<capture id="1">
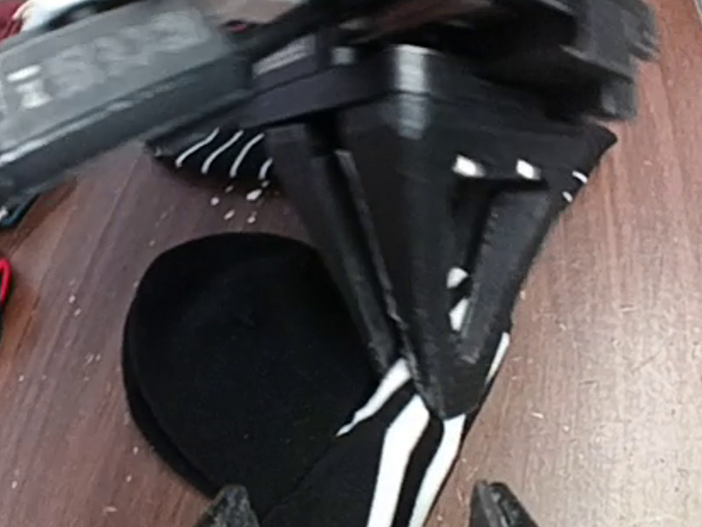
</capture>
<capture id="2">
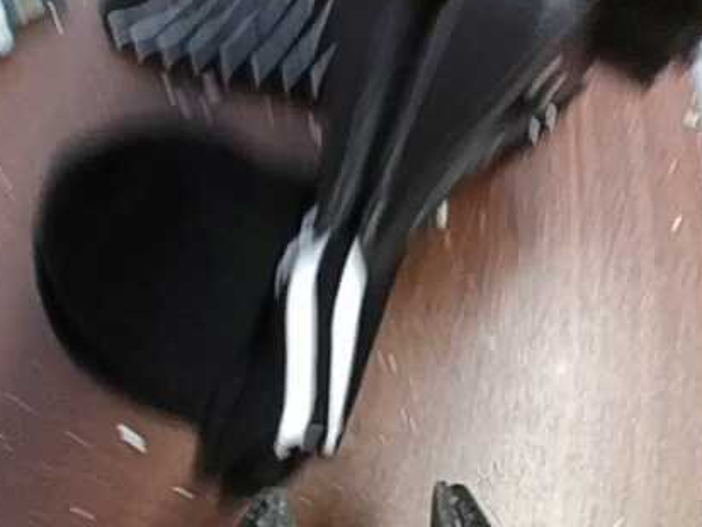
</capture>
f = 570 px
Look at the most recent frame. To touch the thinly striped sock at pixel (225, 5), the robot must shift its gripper 0.056 meters left, 0.074 meters up and 0.164 meters forward.
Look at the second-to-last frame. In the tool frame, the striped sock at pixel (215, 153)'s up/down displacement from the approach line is 0.018 meters up.
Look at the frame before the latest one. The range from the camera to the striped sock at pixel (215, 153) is 0.218 meters.
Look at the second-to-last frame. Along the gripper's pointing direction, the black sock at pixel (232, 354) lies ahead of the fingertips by 0.070 meters.
